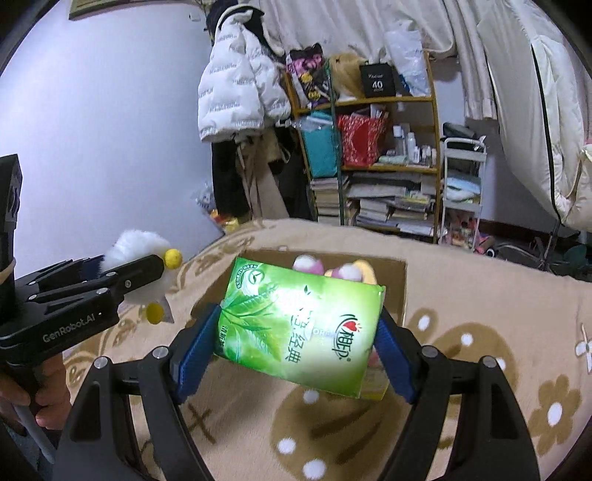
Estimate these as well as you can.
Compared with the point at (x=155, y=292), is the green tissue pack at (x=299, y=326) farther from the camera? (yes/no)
No

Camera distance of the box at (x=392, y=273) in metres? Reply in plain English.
0.272 meters from the camera.

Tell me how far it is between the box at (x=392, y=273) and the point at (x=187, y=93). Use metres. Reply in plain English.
About 1.490 meters.

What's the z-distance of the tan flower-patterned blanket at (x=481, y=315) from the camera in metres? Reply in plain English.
Roughly 0.261 meters from the viewpoint.

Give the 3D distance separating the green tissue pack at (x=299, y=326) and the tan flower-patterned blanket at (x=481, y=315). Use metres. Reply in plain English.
approx 0.348 meters

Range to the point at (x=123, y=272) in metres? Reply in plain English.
The camera is 0.116 meters from the point at (x=123, y=272).

